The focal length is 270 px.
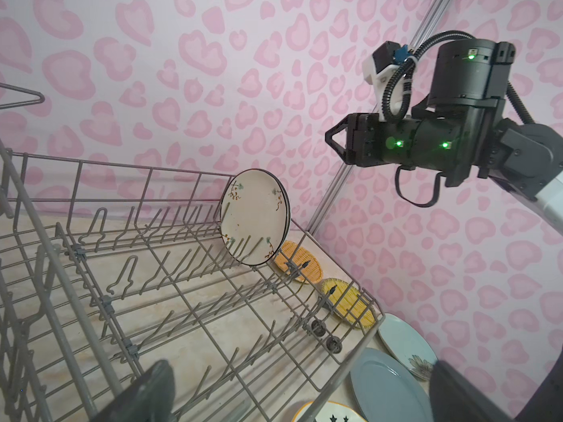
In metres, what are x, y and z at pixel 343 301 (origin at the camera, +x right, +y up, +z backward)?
(0.177, -0.241, -0.747)

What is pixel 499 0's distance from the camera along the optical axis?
72.6 centimetres

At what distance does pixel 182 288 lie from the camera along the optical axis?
0.529 meters

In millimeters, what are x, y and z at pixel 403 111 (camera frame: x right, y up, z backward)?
(159, 121, -343)

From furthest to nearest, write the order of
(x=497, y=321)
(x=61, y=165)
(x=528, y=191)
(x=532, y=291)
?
1. (x=497, y=321)
2. (x=532, y=291)
3. (x=61, y=165)
4. (x=528, y=191)

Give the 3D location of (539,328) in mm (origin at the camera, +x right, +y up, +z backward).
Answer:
(628, -267, -600)

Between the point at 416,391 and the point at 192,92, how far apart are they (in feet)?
2.608

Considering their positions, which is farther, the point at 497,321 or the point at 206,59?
the point at 497,321

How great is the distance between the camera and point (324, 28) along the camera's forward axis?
2.255ft

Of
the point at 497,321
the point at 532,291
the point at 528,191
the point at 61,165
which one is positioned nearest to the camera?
the point at 528,191

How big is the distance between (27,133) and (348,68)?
2.436 feet

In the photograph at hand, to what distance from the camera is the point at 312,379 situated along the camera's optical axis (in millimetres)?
497

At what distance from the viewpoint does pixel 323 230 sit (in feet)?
3.541

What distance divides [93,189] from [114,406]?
2.072 ft

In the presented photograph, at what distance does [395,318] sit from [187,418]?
631 millimetres

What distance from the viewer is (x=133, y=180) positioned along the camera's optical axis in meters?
0.629

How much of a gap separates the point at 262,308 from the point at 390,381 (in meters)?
0.330

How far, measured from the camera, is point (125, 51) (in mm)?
505

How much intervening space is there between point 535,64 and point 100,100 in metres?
1.003

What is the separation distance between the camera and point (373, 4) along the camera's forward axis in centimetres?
72.5

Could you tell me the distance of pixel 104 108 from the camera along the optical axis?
53.1 cm

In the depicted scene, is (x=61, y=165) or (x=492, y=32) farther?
(x=492, y=32)

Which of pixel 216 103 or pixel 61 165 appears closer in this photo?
pixel 61 165
